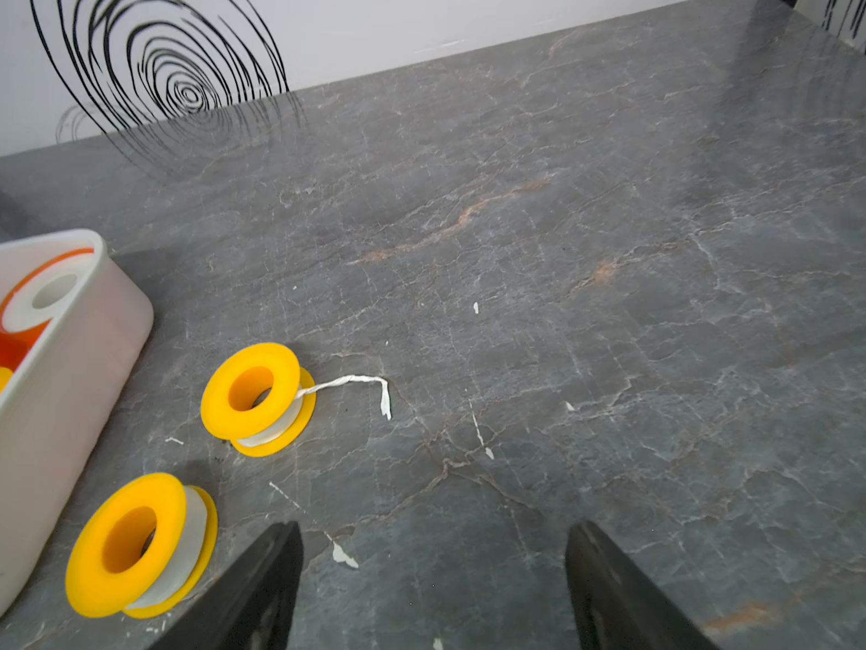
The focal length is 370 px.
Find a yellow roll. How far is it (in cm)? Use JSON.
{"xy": [171, 539], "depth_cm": 17.3}
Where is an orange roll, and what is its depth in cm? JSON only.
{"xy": [38, 300], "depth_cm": 25.7}
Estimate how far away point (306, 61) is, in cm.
50.4
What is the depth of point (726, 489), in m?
0.165
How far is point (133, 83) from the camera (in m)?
0.526
